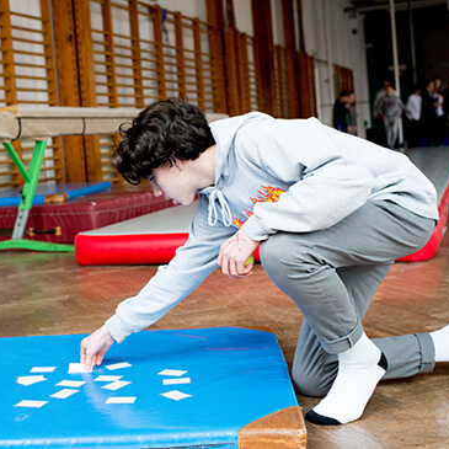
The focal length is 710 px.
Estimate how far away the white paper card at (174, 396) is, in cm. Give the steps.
Edge pixels: (161, 393), (191, 395)
True size ~ 6.9 cm
Size in the image = sqrt((191 - 161)**2 + (395 - 393)**2) = 30 px
Distance from the camera = focal length * true size / size in the image = 710 * 6.9 / 30 = 163.3 cm
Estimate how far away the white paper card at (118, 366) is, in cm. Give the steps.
Edge pixels: (106, 368), (130, 363)
True size ~ 6.4 cm
Size in the image = sqrt((130 - 106)**2 + (368 - 363)**2) = 25 px
Distance from the camera = focal length * true size / size in the image = 710 * 6.4 / 25 = 181.8 cm
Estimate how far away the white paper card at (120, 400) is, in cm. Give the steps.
Edge pixels: (106, 400), (135, 400)
True size ~ 6.6 cm
Size in the image = 135 - 106 = 29 px
Distance from the camera = focal length * true size / size in the image = 710 * 6.6 / 29 = 161.6 cm
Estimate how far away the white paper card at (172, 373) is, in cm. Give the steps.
Edge pixels: (159, 371), (185, 373)
True size ~ 6.6 cm
Size in the image = sqrt((185 - 159)**2 + (373 - 371)**2) = 26 px
Distance from the camera = focal length * true size / size in the image = 710 * 6.6 / 26 = 180.2 cm
